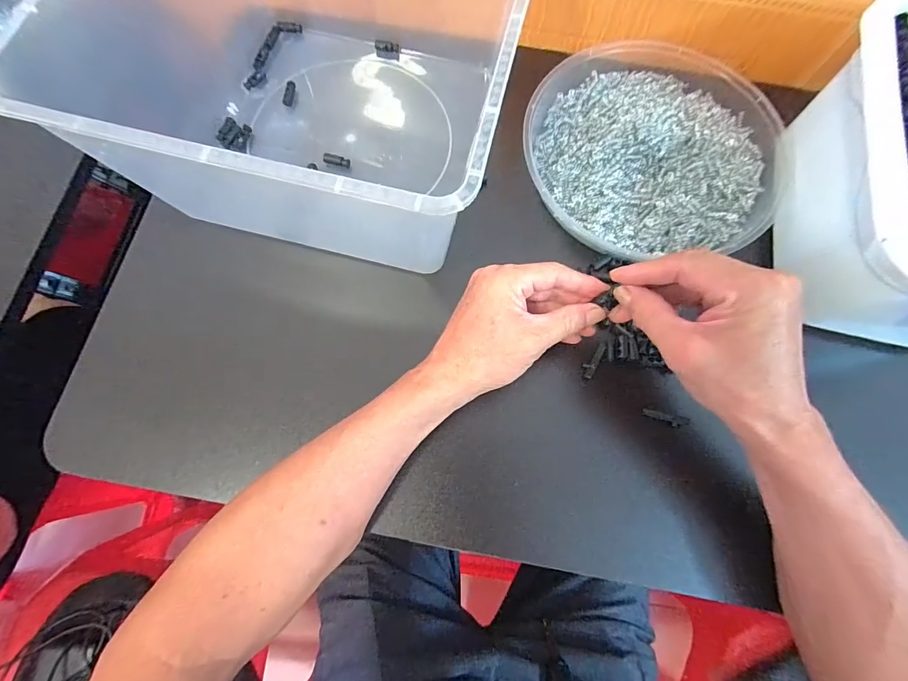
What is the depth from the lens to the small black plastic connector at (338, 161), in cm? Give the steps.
Edge pixels: (322, 157), (350, 164)
Actual size across the view ≈ 2.8 cm
Size in the image = √((350 - 322)² + (164 - 157)²) = 29 px
Focal length ≈ 390 px
Depth = focal length × actual size / size in the image = 390 × 2.8 / 29 = 37.7 cm
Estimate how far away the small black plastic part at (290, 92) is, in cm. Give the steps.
Edge pixels: (293, 81), (286, 107)
Actual size across the view ≈ 2.7 cm
Size in the image = √((293 - 286)² + (107 - 81)²) = 27 px
Depth = focal length × actual size / size in the image = 390 × 2.7 / 27 = 39.0 cm
